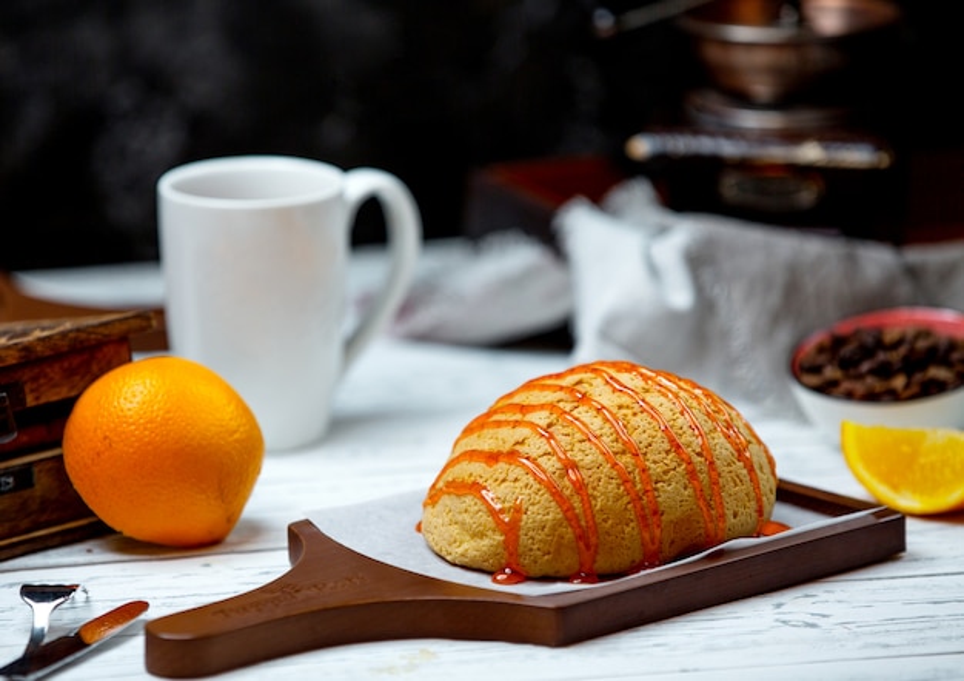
the bread roll located at (599, 476) depth from viewpoint - 84.4 centimeters
the white parchment paper located at (415, 555) depth from viewpoint - 86.2 centimeters
the white ceramic mug located at (277, 279) depth from viewpoint - 98.8 centimeters
the whole orange located at (164, 452) depth from viewpoint - 87.6 centimeters
the whole orange located at (164, 452) real width - 7.4 centimeters
